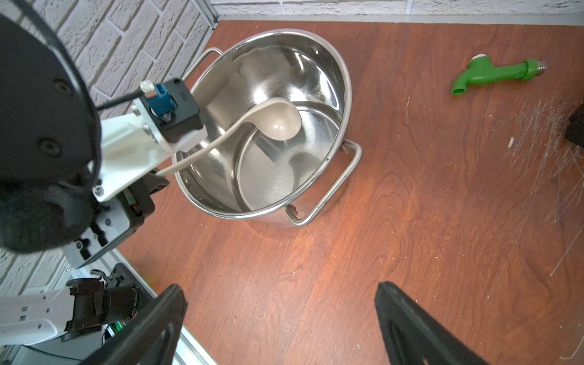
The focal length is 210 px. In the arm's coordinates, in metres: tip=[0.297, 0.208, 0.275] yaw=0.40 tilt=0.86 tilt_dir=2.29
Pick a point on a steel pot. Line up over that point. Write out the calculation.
Steel pot: at (344, 95)
Spot straight below the gripper: (340, 269)
Gap right in the image ≈ 0.035 m
Gap up in the image ≈ 0.195 m
Image right, in the arm's axes = (cos(yaw), sin(yaw)) = (cos(0.40), sin(0.40)) = (0.921, 0.389)
Image up, in the arm's axes = (-sin(yaw), cos(yaw)) = (-0.389, 0.921)
Move = gap right × image right + gap up × image up = 0.035 × (0.921, 0.389) + 0.195 × (-0.389, 0.921) = (-0.044, 0.193) m
New position = tip + move = (0.297, 0.208) + (-0.044, 0.193) = (0.253, 0.401) m
Distance to move = √((-0.044)² + 0.193²) = 0.198 m
Lined up before the move (within 0.02 m)? 0.198 ≥ 0.02, so no
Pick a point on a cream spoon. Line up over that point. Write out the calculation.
Cream spoon: at (282, 123)
Spot straight below the gripper: (340, 269)
Gap right in the image ≈ -0.073 m
Gap up in the image ≈ 0.222 m
Image right, in the arm's axes = (cos(yaw), sin(yaw)) = (cos(0.40), sin(0.40)) = (0.921, 0.389)
Image up, in the arm's axes = (-sin(yaw), cos(yaw)) = (-0.389, 0.921)
Move = gap right × image right + gap up × image up = -0.073 × (0.921, 0.389) + 0.222 × (-0.389, 0.921) = (-0.154, 0.176) m
New position = tip + move = (0.297, 0.208) + (-0.154, 0.176) = (0.143, 0.384) m
Distance to move = √((-0.154)² + 0.176²) = 0.234 m
Lined up before the move (within 0.02 m)? 0.234 ≥ 0.02, so no
